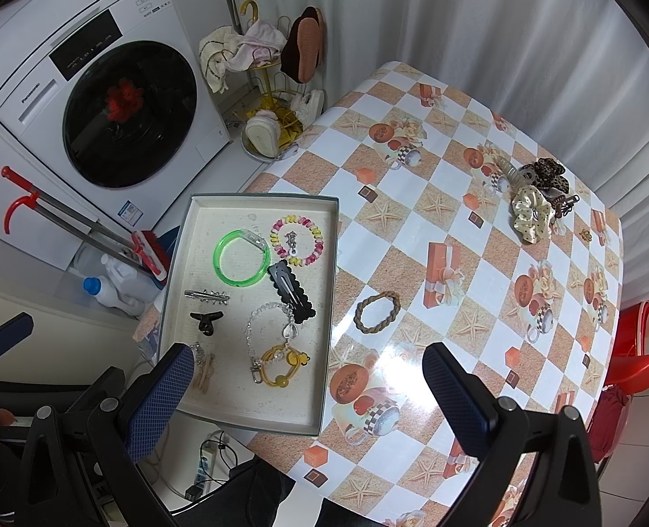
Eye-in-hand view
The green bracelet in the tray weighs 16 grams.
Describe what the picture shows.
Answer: A two-fingered gripper is over a table with a patterned checked cover, where a white tray of bracelets and hair clips sits near a braided band and some scrunchies, with a washing machine in the background.
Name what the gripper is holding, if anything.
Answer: Nothing
The tray at pixel 331,276 is how far from the camera, in centimetres? No need to be exact.
Answer: 33 centimeters
How far does the camera sit from point 231,172, in centimetres? No need to be exact.
Answer: 107 centimeters
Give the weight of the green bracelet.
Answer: The green bracelet weighs 16 grams.
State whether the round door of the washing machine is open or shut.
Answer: Shut
